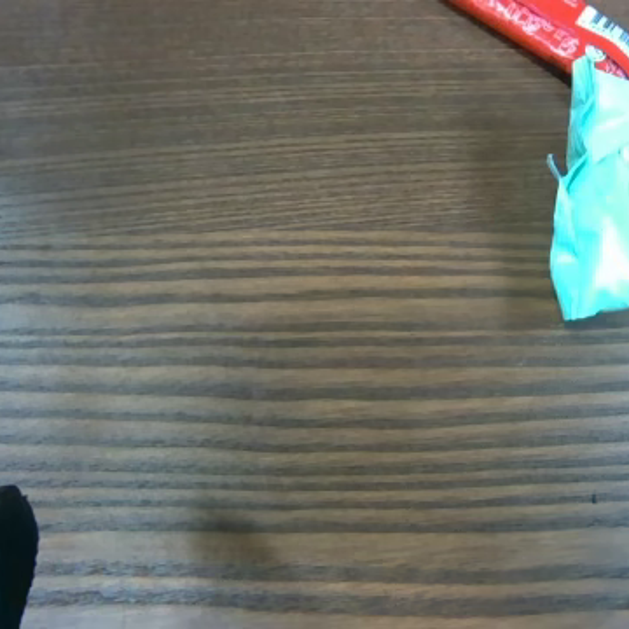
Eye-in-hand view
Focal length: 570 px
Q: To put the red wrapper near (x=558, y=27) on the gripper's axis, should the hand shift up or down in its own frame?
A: Up.
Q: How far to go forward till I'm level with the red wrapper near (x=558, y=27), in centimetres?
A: ~16.0 centimetres.
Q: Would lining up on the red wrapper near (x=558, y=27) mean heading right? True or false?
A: True.
